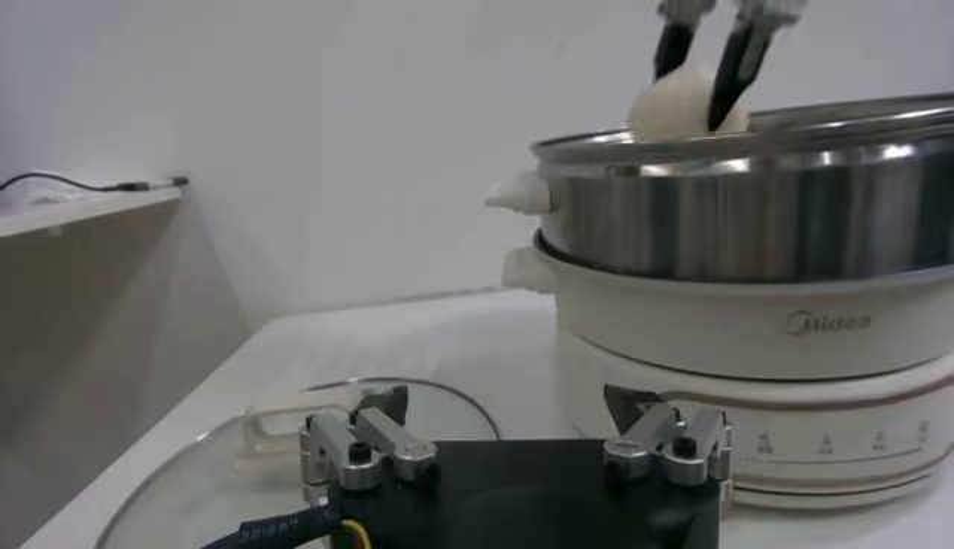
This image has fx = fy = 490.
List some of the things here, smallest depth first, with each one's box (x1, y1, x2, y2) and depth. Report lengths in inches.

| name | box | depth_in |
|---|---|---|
| stainless steel steamer pot | [532, 94, 954, 283] | 8.7 |
| white electric cooker | [487, 95, 954, 509] | 9.3 |
| glass pot lid | [97, 377, 499, 549] | 14.7 |
| white shelf | [0, 188, 182, 237] | 19.0 |

